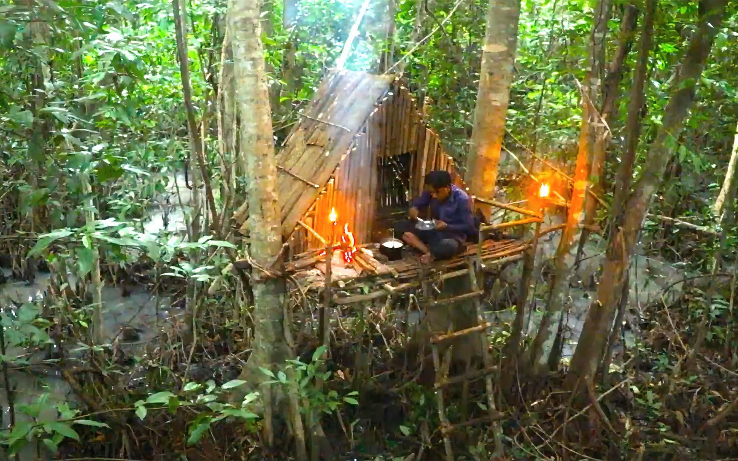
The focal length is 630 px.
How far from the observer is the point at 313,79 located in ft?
24.4

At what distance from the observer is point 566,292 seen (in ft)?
16.7

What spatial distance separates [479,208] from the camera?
16.0 feet

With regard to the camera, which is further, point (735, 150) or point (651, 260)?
point (651, 260)

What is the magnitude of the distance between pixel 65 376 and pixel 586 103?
4238mm

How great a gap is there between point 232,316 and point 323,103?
2.51m

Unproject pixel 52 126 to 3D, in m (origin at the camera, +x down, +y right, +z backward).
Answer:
(-0.66, -2.00, -3.96)

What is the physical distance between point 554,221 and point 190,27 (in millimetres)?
3913

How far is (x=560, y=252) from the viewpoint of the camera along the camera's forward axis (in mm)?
4852

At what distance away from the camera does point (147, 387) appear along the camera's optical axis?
5.05 metres

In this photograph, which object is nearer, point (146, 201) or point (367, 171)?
point (367, 171)

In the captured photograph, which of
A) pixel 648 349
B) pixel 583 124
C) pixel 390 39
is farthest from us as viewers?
pixel 390 39

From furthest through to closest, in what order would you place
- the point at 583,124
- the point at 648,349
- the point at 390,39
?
the point at 390,39
the point at 648,349
the point at 583,124

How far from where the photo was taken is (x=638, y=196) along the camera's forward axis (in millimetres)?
4320

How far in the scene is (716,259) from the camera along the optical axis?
18.0 feet

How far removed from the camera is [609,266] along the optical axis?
15.1 feet

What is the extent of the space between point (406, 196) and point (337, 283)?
64.1 inches

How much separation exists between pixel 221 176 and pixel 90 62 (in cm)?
136

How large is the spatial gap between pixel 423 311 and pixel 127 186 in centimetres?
362

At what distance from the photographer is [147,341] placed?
6246 millimetres

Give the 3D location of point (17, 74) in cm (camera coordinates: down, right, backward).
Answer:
(-116, -262, -467)

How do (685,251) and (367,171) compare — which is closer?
(367,171)

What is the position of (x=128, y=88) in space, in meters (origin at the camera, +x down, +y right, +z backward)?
(-0.74, -1.26, -3.28)
